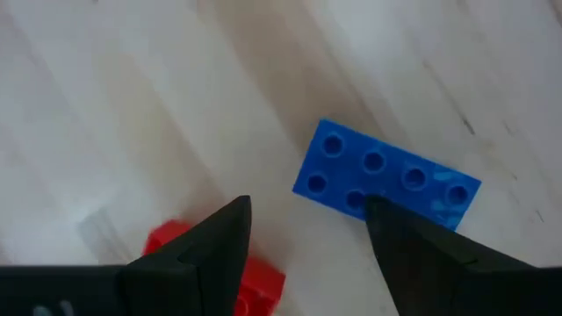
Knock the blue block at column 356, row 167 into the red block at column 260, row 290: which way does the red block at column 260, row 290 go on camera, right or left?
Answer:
left
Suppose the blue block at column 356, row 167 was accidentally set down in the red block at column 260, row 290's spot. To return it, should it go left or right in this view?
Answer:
right
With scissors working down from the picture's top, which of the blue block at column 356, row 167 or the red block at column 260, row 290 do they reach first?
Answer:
the blue block
